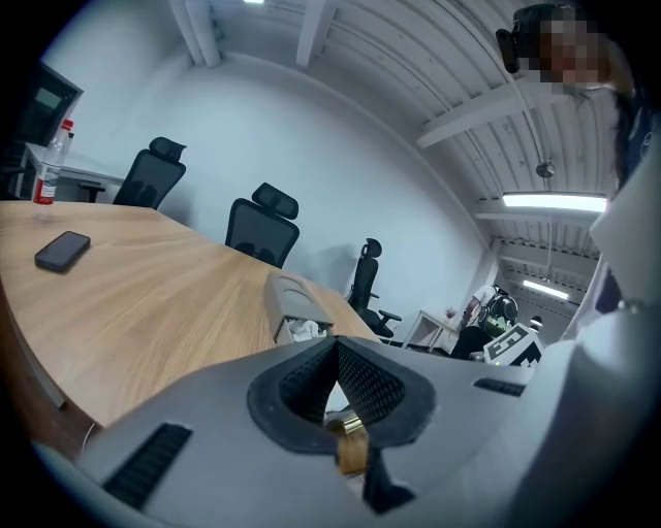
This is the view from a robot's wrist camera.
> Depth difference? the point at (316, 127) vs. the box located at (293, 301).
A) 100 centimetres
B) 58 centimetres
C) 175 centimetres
A
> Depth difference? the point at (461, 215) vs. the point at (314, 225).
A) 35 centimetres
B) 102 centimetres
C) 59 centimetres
C
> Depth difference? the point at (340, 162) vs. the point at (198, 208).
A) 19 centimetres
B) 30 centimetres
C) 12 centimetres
B
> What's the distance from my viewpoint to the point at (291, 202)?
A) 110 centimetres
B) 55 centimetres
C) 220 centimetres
A
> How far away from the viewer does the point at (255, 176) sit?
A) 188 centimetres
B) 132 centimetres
B
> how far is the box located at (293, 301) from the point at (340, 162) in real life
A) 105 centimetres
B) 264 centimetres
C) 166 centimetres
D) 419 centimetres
C
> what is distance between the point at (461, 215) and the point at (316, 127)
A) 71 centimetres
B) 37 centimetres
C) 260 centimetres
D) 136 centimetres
C
